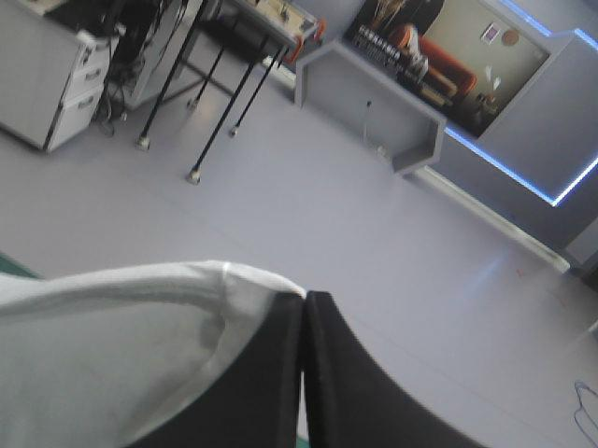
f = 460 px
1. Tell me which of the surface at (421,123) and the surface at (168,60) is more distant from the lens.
the surface at (421,123)
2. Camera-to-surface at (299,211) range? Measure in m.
3.10 meters from the camera.
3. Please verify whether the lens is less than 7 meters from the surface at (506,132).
yes
